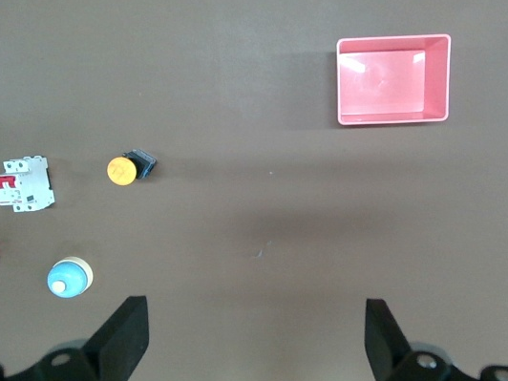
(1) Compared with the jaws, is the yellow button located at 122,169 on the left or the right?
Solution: Left.
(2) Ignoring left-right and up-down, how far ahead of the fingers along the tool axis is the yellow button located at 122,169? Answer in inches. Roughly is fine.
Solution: 13 inches.
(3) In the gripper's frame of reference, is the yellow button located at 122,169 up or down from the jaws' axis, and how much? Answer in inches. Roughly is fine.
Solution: Up by 1 inch.
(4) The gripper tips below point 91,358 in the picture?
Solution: No.
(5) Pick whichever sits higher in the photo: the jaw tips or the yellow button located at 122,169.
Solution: In the photo, the yellow button located at 122,169 appears higher than the jaw tips.
